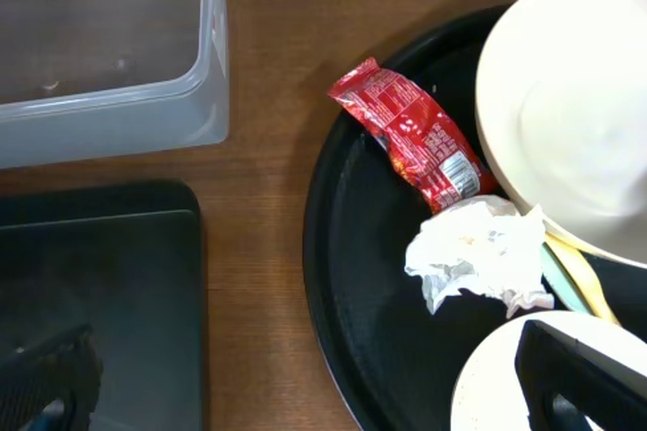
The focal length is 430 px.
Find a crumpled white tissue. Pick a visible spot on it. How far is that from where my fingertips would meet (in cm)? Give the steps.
Where the fingertips would meet: pixel (307, 345), depth ~ 9.5 cm
Crumpled white tissue: pixel (477, 257), depth ~ 24.8 cm
Forward = object depth - fingertip depth = 24.8 - 9.5 = 15.3 cm
Right of the fingertips ~ 9.7 cm
Down from the fingertips ~ 0.4 cm
Total distance = sqrt(forward**2 + right**2 + down**2) = sqrt(15.3**2 + 9.7**2 + 0.4**2) = 18.1 cm
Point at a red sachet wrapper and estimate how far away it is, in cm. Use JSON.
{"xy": [412, 135], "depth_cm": 27.7}
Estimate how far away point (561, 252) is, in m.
0.265
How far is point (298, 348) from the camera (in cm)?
27.0
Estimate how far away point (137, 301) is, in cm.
28.3
